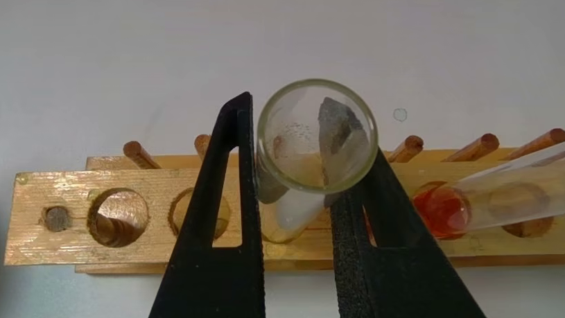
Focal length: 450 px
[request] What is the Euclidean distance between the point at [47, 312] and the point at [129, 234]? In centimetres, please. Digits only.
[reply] 10.7
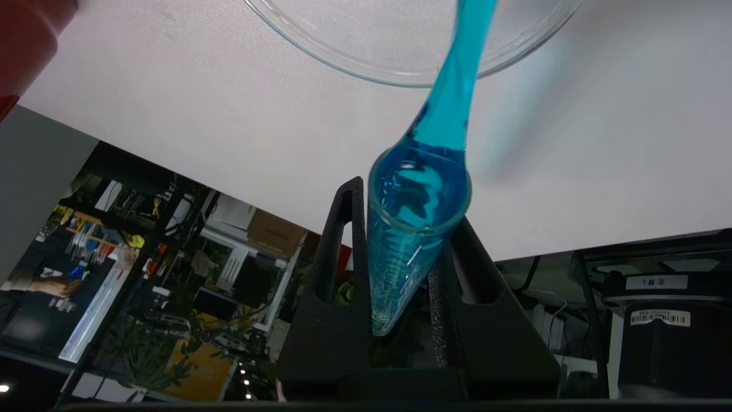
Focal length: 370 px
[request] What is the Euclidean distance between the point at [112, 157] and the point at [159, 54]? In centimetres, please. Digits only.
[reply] 166.0
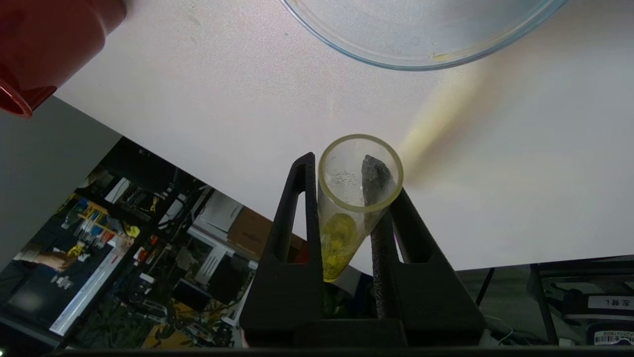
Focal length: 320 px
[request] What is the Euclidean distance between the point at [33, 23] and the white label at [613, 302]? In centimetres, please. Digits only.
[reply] 40.9
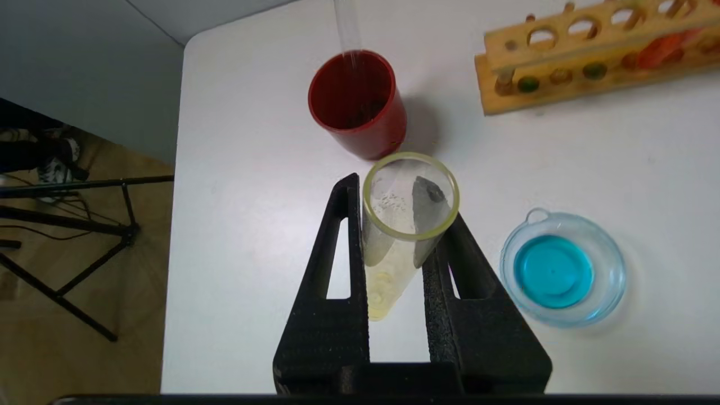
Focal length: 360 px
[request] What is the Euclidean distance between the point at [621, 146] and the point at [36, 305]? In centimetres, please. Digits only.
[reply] 216.6
